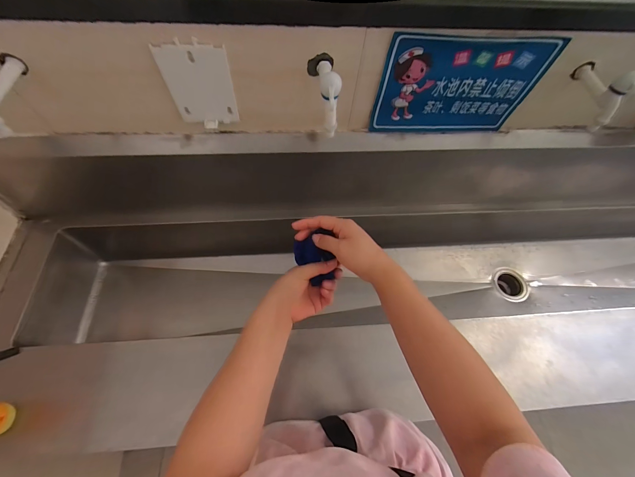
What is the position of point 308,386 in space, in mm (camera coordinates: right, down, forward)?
(-25, 412, 803)

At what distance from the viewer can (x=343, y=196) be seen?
782 mm

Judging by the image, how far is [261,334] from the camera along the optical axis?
389 mm

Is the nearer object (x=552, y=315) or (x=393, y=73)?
(x=393, y=73)

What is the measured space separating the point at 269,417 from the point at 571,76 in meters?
1.041

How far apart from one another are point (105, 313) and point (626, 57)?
146.7 centimetres

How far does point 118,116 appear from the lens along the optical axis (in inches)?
24.60

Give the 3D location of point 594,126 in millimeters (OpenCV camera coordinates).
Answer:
(521, -211, 544)

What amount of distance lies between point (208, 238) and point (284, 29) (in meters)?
0.853

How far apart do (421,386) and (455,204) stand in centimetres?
67.0

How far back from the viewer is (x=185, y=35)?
0.441m

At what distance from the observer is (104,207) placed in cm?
84.7

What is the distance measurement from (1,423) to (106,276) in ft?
1.390

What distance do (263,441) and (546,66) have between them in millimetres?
794

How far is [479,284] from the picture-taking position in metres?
0.997

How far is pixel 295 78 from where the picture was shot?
1.699 feet

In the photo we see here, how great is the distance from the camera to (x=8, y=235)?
0.709 m

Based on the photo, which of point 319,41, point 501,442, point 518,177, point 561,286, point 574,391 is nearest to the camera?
point 501,442

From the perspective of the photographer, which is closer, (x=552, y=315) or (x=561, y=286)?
(x=552, y=315)

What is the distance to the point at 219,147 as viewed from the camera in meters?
0.643

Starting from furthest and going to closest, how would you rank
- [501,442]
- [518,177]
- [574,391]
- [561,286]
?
1. [561,286]
2. [518,177]
3. [574,391]
4. [501,442]

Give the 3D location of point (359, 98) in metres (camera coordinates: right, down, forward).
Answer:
(0.082, -0.275, 0.570)

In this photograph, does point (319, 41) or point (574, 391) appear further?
point (574, 391)
